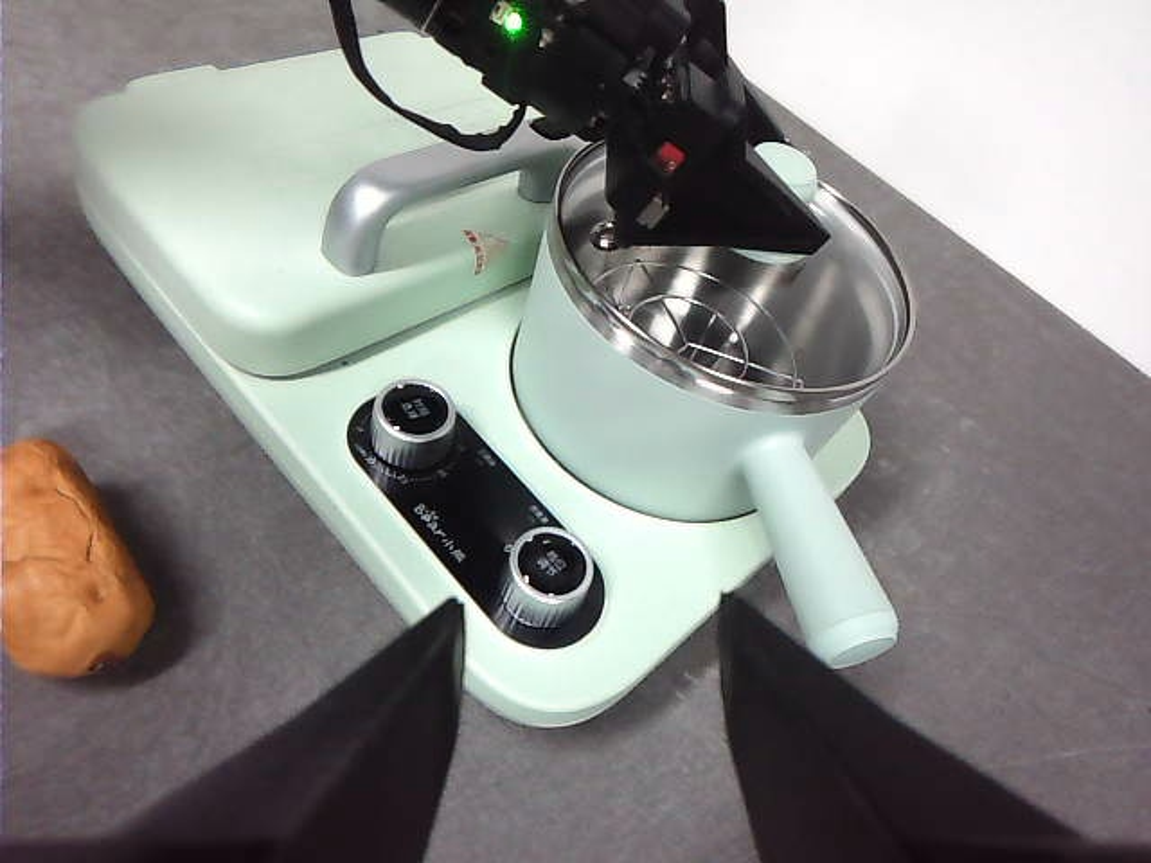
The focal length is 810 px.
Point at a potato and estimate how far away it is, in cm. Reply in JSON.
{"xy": [78, 597], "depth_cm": 28.5}
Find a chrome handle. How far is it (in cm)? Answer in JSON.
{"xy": [389, 184], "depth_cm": 33.1}
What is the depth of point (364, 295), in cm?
34.5
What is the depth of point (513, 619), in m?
0.308
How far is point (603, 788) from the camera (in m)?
0.338
